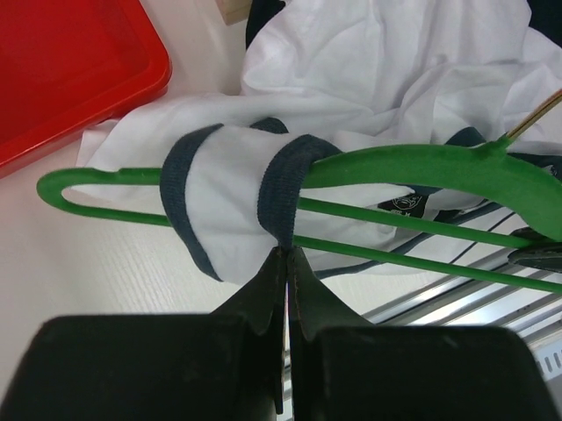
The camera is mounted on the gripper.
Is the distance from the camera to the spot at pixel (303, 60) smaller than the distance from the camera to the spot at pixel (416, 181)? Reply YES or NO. NO
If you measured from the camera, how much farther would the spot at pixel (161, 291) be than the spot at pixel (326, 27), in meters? 0.087 m
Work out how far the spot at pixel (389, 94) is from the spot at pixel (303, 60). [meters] 0.077 m
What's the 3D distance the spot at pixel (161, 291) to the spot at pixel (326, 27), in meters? 0.271 m
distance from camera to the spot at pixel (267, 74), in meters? 0.274 m
